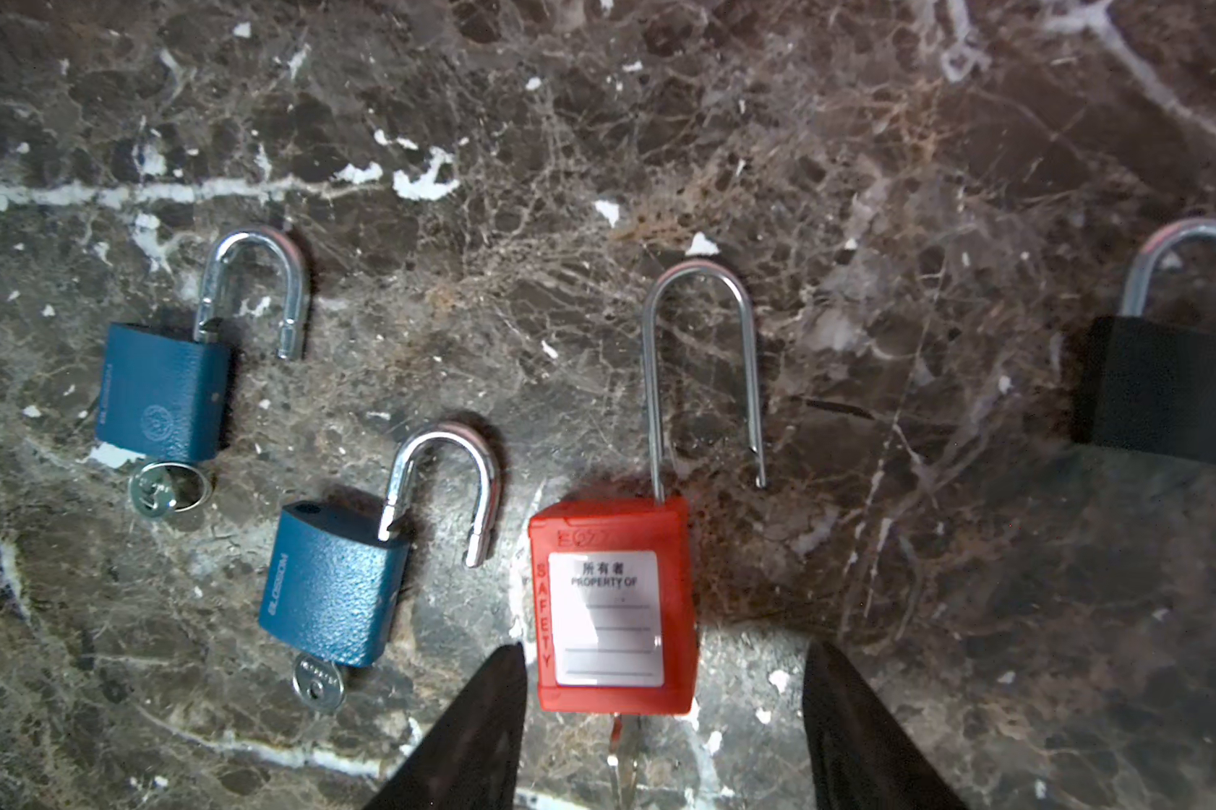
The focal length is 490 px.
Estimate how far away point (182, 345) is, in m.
0.144
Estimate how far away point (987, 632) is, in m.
0.123
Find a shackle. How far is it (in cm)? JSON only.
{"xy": [1199, 227], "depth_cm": 10.7}
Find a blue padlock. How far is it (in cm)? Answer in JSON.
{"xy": [336, 552], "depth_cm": 13.7}
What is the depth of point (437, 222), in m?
0.144
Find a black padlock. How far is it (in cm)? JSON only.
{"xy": [1175, 386], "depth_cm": 10.6}
